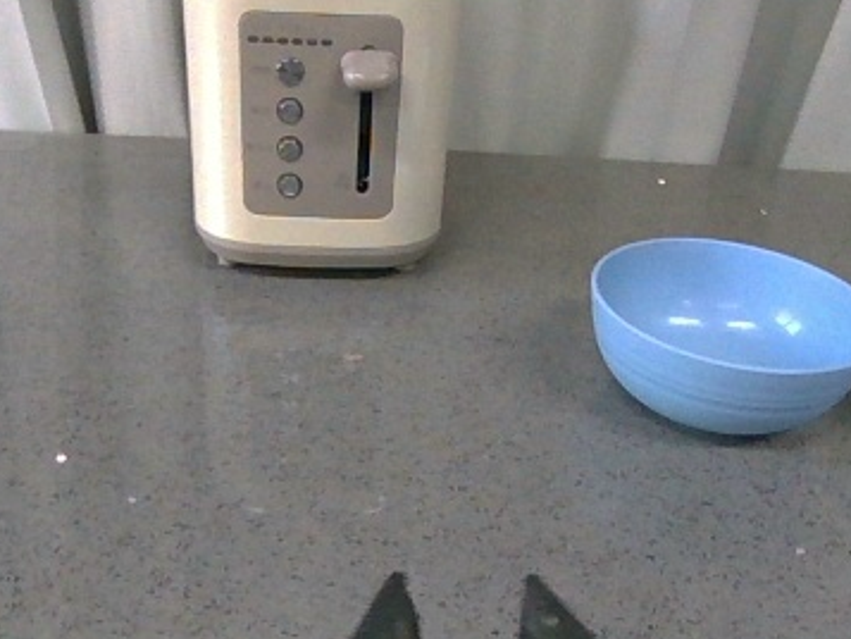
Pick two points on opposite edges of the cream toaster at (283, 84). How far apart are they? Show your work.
True size ≈ 14.2 cm
Opposite edges: (189, 84), (451, 84)
Apparent size = 451 − 189 = 262 px
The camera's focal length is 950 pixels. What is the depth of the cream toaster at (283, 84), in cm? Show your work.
Depth = focal length × true size / apparent size = 950 × 14.2 / 262 = 51.5 cm
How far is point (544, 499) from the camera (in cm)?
40.5
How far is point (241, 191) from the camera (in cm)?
53.7
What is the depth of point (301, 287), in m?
0.567
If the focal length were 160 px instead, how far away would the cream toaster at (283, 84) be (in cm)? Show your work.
Depth = focal length × true size / apparent size = 160 × 14.2 / 262 = 8.7 cm
